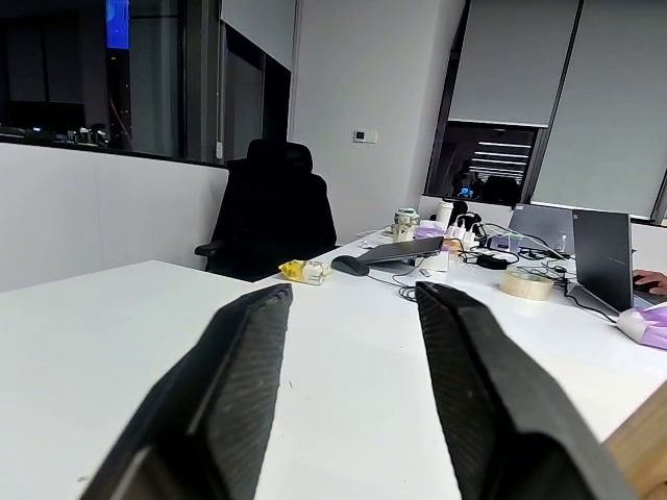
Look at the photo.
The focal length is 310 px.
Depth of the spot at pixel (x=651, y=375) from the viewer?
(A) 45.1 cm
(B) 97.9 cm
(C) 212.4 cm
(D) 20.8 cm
(A)
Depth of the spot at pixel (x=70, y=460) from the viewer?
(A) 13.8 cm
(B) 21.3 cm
(B)
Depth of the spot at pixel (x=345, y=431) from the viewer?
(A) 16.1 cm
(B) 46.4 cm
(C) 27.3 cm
(C)
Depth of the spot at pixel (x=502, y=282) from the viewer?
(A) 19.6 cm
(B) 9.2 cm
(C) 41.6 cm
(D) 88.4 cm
(D)
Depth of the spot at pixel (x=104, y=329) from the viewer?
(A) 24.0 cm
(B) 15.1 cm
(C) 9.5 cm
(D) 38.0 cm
(D)
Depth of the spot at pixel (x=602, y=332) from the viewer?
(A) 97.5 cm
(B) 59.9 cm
(B)
